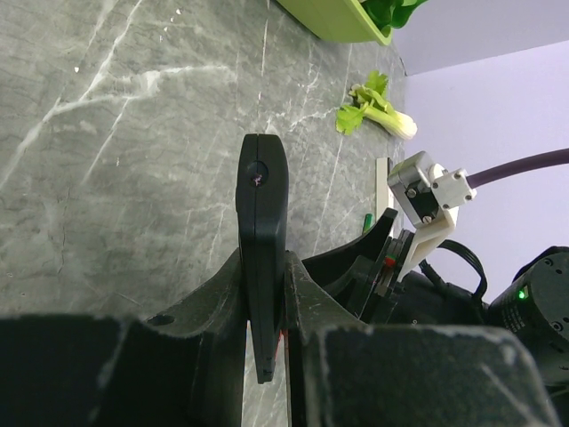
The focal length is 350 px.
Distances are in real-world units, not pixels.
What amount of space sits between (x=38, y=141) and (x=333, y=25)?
1.046ft

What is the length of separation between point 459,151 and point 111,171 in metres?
0.82

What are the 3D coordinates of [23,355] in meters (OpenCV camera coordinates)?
(-0.024, 0.013, 0.032)

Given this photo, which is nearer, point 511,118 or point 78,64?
point 78,64

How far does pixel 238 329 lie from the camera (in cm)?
9.6

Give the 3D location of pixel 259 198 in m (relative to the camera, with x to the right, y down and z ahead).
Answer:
(-0.006, -0.004, 0.088)

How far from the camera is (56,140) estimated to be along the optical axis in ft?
0.55

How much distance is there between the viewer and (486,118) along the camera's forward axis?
0.81m

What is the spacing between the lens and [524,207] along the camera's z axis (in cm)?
73.3

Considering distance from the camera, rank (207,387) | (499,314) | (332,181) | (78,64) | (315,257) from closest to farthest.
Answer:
(207,387), (78,64), (499,314), (315,257), (332,181)

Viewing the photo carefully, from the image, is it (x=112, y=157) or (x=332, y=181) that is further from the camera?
(x=332, y=181)

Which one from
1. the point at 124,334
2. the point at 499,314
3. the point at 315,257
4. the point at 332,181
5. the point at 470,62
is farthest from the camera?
the point at 470,62

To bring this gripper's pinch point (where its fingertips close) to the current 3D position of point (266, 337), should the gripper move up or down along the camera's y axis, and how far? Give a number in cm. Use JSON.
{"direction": "down", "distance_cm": 2.6}

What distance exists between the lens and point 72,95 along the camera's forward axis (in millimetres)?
175

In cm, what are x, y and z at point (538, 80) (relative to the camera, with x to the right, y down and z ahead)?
(57.1, -30.3, 77.1)

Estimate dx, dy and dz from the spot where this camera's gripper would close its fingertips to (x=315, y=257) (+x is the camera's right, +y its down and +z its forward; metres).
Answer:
(0.035, 0.021, 0.171)

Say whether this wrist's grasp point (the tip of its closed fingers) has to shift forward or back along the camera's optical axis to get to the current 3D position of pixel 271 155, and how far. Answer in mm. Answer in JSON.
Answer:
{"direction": "back", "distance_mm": 55}

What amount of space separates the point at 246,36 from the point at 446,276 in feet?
2.26

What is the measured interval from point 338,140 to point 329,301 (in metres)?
0.41

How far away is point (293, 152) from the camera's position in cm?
37.1

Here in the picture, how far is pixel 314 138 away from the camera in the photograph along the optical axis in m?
0.41

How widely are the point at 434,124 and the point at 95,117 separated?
85.1cm

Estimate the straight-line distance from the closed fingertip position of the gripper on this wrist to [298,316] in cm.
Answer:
7.0

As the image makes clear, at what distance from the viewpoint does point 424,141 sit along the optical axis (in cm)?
87.0

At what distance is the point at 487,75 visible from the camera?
827 millimetres

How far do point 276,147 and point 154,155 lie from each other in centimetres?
14.6
